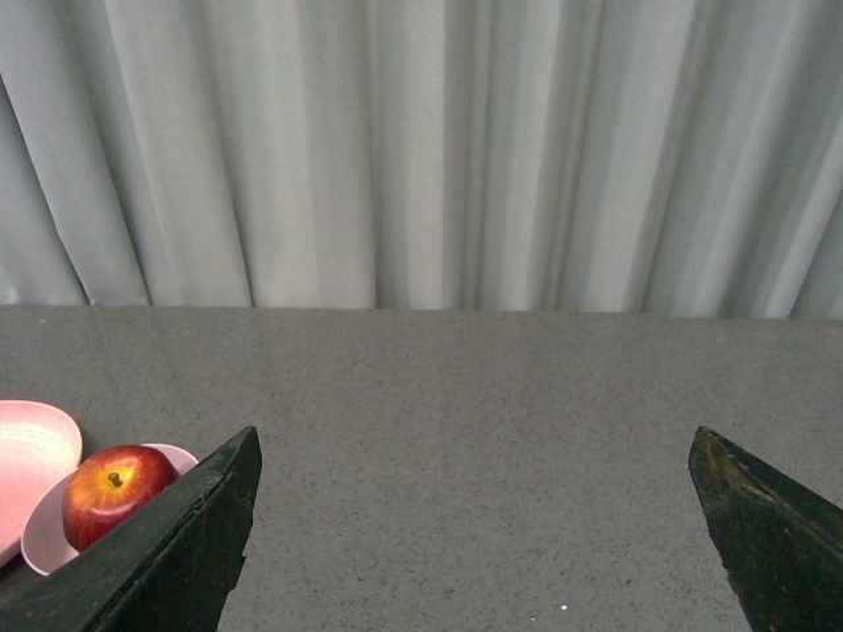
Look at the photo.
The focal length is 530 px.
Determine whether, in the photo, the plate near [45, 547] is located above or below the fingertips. Below
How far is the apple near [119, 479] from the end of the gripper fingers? Approx. 339 millimeters
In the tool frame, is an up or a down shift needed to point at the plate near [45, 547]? Down
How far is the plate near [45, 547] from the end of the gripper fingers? Approx. 419 millimeters
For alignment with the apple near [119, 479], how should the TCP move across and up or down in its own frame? 213 millimeters to the left and 198 millimeters down
